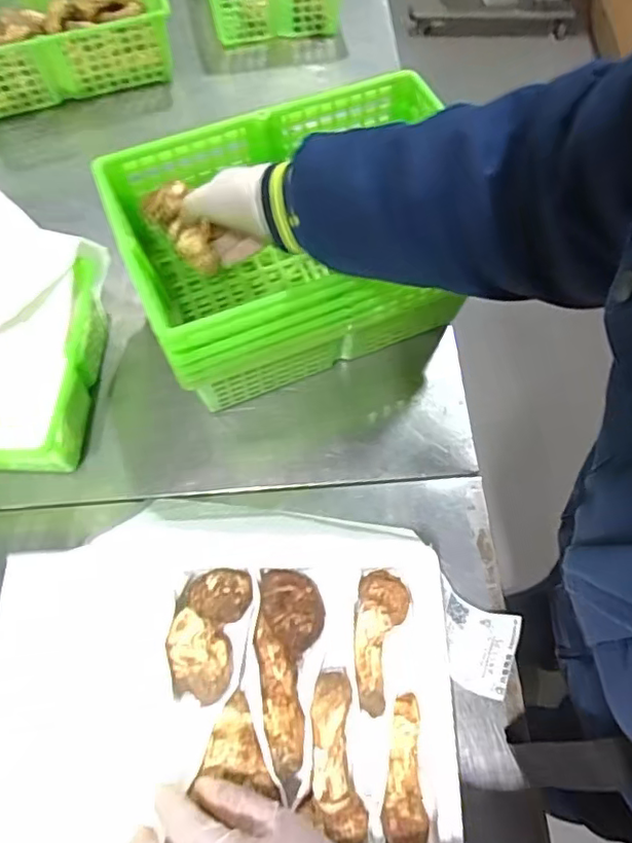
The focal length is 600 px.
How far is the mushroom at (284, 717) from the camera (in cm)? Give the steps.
Edges: (312, 579), (288, 802)
True span ≈ 16.3 cm
Apparent span = √((312 − 288)² + (802 − 579)²) = 224 px
Distance = focal length × true span / apparent span = 600 × 16.3 / 224 = 43.7 cm
